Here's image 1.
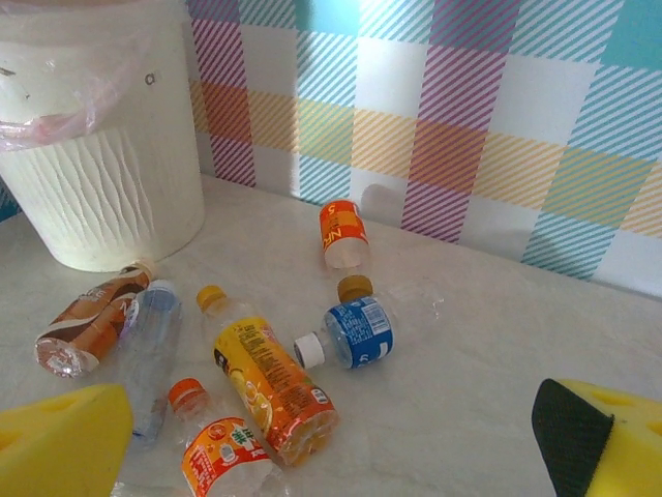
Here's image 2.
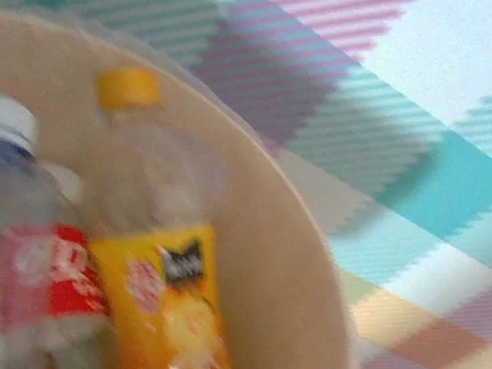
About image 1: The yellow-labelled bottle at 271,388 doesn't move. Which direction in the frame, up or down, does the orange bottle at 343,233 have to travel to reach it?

Down

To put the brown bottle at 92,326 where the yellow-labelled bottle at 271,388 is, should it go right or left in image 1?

Right

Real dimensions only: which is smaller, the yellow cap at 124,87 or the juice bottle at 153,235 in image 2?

The yellow cap

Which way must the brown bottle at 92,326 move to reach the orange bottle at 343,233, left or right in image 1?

Right

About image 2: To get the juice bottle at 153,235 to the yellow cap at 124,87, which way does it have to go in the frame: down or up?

Up

